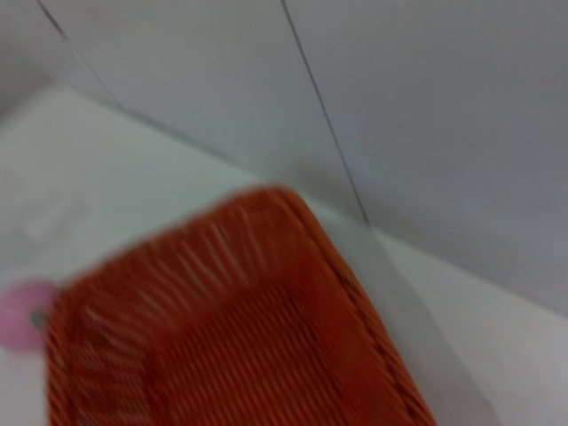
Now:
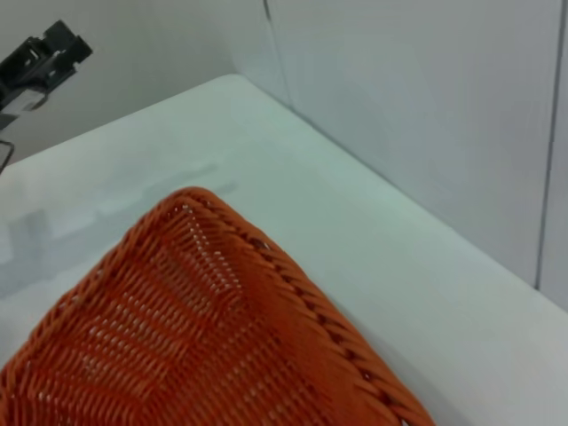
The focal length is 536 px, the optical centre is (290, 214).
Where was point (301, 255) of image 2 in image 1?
hidden
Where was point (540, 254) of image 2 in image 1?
[360, 201]
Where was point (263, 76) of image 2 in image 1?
[82, 82]
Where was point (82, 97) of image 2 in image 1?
out of view
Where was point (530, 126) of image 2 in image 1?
[306, 106]
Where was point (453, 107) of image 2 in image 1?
[246, 96]
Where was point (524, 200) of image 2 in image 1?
[330, 162]
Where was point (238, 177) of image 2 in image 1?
[89, 198]
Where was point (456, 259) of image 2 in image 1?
hidden
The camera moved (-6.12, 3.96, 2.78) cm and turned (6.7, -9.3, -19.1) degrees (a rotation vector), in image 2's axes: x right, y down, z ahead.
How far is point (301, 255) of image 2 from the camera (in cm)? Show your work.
Match in image 1: hidden, so can't triangulate
Estimated depth: about 49.0 cm
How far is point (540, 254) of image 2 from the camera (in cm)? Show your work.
Match in image 1: (360, 201)
Lens distortion: small
Without the rotation = (360, 201) rotated by (-6.7, 9.3, 19.1) degrees = (440, 303)
Shift in x = 440 - 540 = -100 px
Pixels from centre = 440 - 290 = 150 px
Depth = (focal length * move right - pixels from centre * move ahead) / shift = (536 * (-6.12) - 150 * 2.78) / (-100) = (-3280.32 - 417) / (-100) = -3697.32 / (-100) = 37.0 cm
